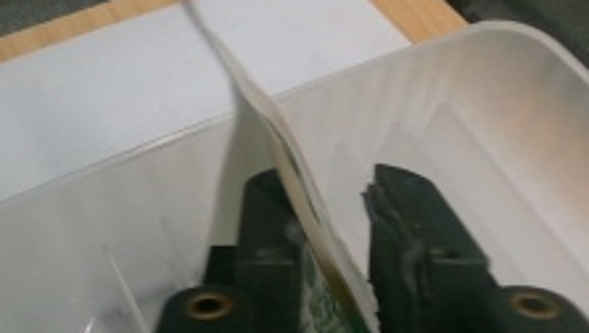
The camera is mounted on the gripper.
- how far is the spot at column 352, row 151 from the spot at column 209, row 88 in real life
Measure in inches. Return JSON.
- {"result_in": 4.7}
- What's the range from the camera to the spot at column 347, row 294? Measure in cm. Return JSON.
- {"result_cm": 9.0}
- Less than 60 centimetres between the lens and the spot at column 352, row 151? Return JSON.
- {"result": true}
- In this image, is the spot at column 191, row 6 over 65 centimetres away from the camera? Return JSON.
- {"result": false}
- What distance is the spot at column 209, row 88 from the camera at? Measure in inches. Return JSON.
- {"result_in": 13.0}
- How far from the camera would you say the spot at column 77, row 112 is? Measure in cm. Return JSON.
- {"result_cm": 31.2}
